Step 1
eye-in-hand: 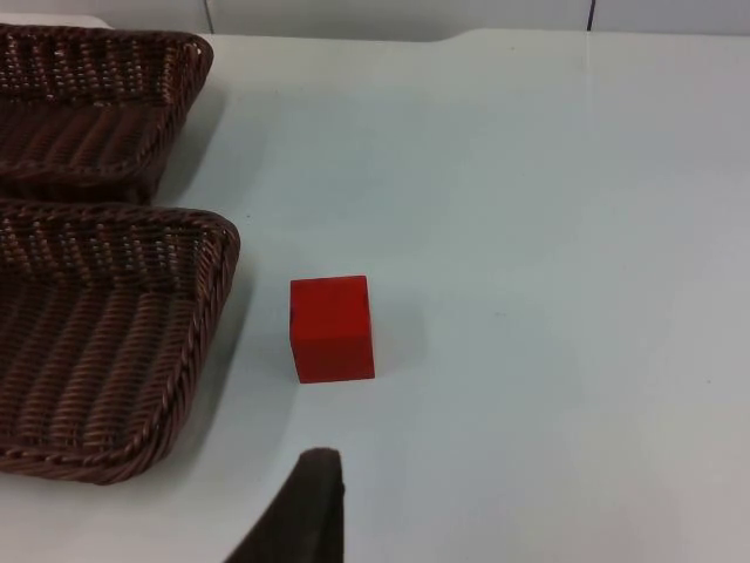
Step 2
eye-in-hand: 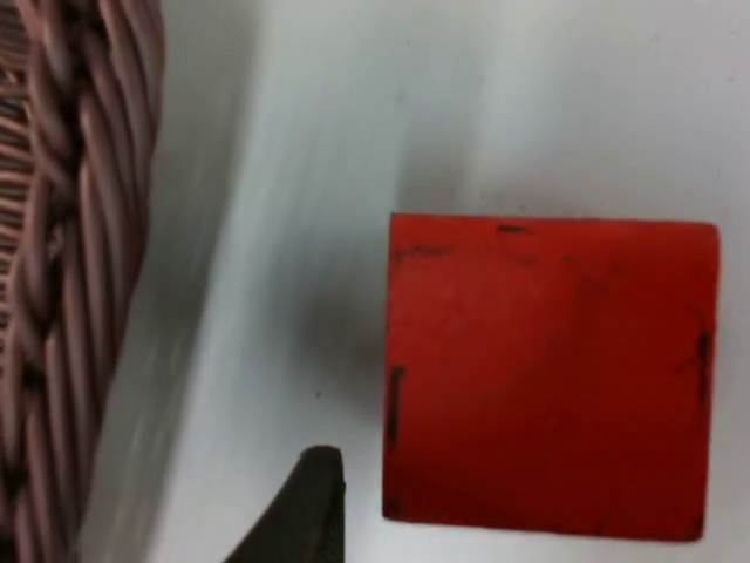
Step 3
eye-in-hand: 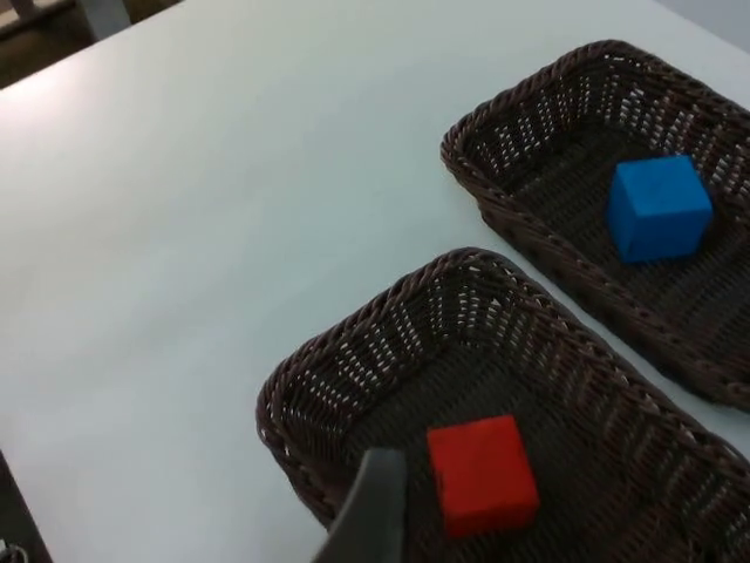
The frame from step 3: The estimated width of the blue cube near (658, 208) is 74mm.
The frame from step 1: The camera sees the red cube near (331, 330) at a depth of 432mm.
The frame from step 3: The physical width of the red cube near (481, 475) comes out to 51mm.
